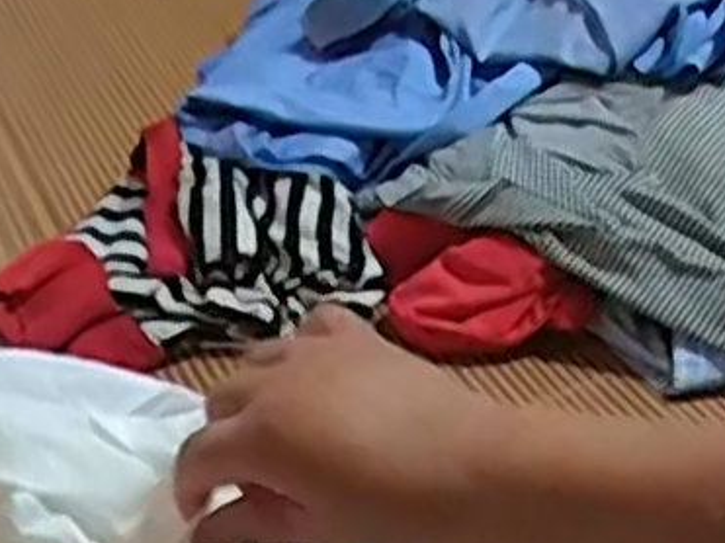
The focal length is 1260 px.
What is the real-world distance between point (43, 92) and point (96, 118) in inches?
2.50

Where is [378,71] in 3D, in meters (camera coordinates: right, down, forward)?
(0.011, -0.128, 0.820)

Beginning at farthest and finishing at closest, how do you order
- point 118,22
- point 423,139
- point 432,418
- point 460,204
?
1. point 118,22
2. point 423,139
3. point 460,204
4. point 432,418

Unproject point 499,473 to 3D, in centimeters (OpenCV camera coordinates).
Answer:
(4.8, 7.0, 43.3)

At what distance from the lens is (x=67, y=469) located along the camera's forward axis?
493 mm

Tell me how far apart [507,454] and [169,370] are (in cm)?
29.4

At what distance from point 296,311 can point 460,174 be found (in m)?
0.120

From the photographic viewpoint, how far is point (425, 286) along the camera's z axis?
0.688m

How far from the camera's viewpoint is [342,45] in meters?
0.859

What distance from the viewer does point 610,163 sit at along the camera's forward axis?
0.690 metres

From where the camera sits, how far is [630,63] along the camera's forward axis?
30.23 inches

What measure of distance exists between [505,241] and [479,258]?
1.7 centimetres

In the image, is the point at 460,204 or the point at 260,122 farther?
the point at 260,122

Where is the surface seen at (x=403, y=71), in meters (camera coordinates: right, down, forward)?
(0.027, -0.129, 0.824)

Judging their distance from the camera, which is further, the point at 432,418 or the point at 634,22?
the point at 634,22

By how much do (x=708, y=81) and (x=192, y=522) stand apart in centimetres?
42.4

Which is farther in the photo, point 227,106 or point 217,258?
point 227,106

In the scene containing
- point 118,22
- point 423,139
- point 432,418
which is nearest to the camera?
point 432,418

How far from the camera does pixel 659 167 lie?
68.8cm

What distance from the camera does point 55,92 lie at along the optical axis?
93.8cm

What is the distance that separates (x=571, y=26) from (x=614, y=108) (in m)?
0.085

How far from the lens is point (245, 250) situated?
2.331 feet

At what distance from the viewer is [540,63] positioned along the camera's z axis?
2.570ft
